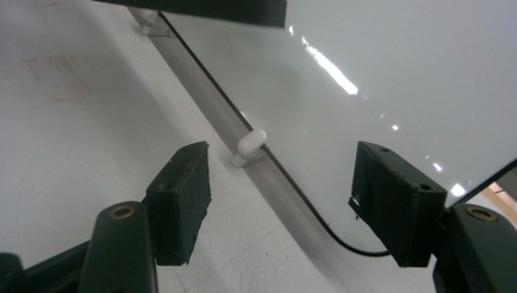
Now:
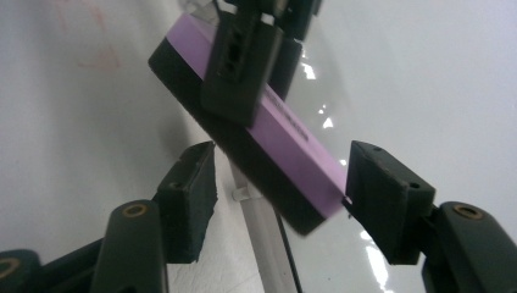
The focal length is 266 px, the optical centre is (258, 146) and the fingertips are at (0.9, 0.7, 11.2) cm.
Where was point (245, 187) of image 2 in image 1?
[242, 151]
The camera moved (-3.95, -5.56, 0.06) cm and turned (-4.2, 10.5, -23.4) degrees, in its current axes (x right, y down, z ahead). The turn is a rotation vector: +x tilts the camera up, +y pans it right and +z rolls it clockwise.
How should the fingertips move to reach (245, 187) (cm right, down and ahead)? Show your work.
In image 1: (242, 151)
Lens distortion: small
With the camera's turn undone = (242, 151) rotated by (4.2, -10.5, 23.4) degrees = (197, 115)
Parallax in y = 115 - 187 = -72 px
Pixels from centre = 115 - 146 = -31 px
Depth = (focal length · move down - pixels from centre · move ahead) / parallax = (266 · (-5.56) - (-31) · 0.06) / (-72) = (-1478.96 - (-1.86)) / (-72) = -1477.1 / (-72) = 20.5 cm
Right of the camera = (x - centre x) · depth / focal length = (245 - 258) · 20.5 / 266 = -1.0 cm
Down from the camera = (y - centre y) · depth / focal length = (187 - 146) · 20.5 / 266 = 3.2 cm
Offset = (right, down, depth) - fingertips = (-1.0, 3.2, 20.5) - (0.9, 0.7, 11.2) = (-1.9, 2.5, 9.3) cm
Is that point where the fingertips would close? no
